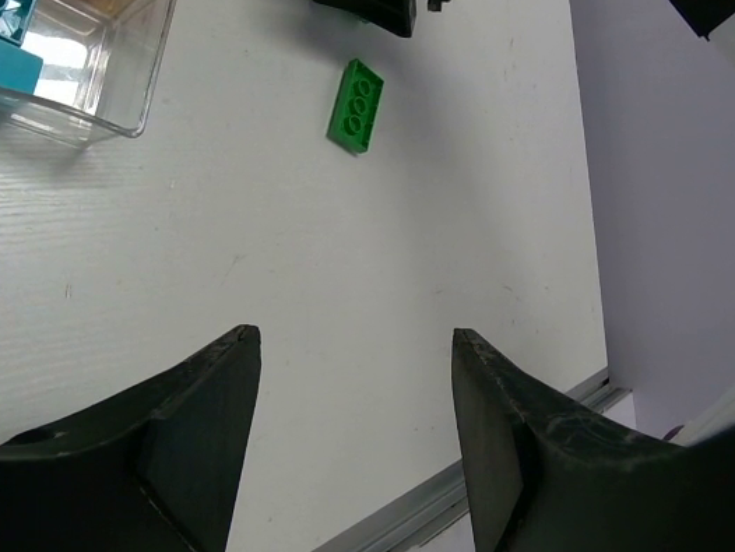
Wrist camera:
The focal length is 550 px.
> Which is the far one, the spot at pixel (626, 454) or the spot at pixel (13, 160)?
The spot at pixel (13, 160)
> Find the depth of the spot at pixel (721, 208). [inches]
27 inches
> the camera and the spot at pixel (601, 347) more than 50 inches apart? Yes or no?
No
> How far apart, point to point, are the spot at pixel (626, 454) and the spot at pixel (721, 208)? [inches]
29 inches
